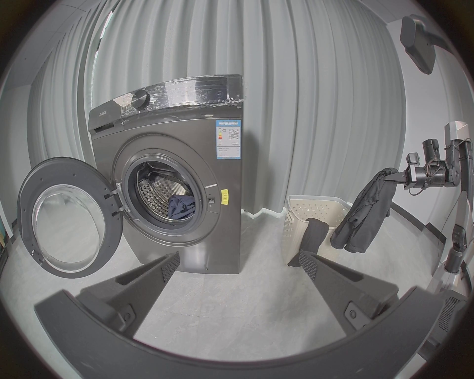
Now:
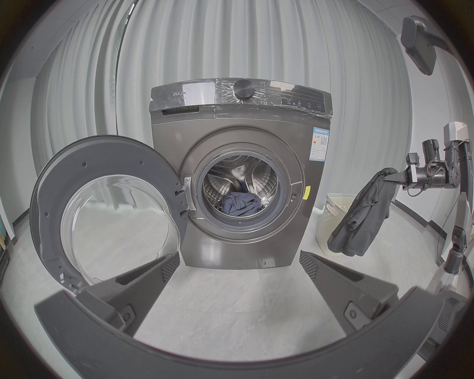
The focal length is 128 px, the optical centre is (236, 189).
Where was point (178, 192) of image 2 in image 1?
[108, 196]
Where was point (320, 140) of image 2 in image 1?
[228, 134]
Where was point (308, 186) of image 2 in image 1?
[224, 190]
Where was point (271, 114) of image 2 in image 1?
[166, 116]
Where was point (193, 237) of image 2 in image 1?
[135, 236]
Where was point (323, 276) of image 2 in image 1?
on the gripper
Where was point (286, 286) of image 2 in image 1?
[228, 295]
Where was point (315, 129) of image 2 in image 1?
[218, 122]
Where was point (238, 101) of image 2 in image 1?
[136, 112]
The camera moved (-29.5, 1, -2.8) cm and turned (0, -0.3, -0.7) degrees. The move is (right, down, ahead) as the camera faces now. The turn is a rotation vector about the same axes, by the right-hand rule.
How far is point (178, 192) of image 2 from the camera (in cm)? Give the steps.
In image 1: (108, 196)
Lens distortion: too large to triangulate
Estimated depth ≈ 39.0 cm
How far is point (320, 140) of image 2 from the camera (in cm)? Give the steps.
In image 1: (228, 134)
Lens distortion: too large to triangulate
Estimated depth ≈ 36.3 cm
